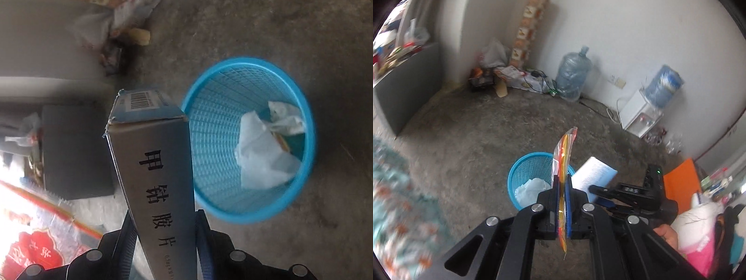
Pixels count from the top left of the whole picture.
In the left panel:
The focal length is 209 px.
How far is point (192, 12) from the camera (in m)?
0.607
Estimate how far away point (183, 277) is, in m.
0.122
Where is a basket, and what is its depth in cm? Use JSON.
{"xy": [216, 147], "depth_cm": 43.3}
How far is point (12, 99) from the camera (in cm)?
101.7
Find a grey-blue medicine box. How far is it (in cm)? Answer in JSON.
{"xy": [159, 180], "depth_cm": 8.3}
